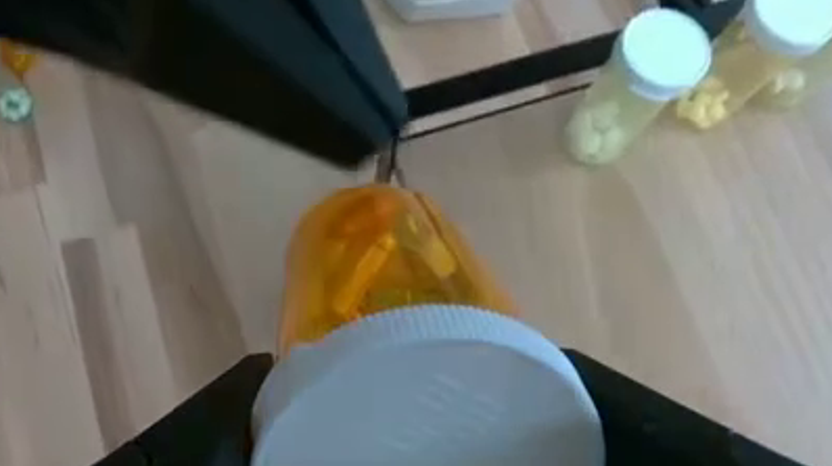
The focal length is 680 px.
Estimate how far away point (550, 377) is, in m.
0.080
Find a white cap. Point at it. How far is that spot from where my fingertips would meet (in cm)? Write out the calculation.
Where the fingertips would meet: at (422, 379), depth ≈ 10.9 cm
White cap: at (431, 450), depth ≈ 8.0 cm
Ahead = object depth − fingertip depth = 8.0 − 10.9 = -2.9 cm
Right of the fingertips ≈ -0.2 cm
Down from the fingertips ≈ 0.4 cm
Total distance = √(ahead² + right² + down²) = √((-2.9)² + (-0.2)² + 0.4²) = 2.9 cm
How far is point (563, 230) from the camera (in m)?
0.244
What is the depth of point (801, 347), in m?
0.235
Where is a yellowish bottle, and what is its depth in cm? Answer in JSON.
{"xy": [789, 21], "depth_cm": 20.1}
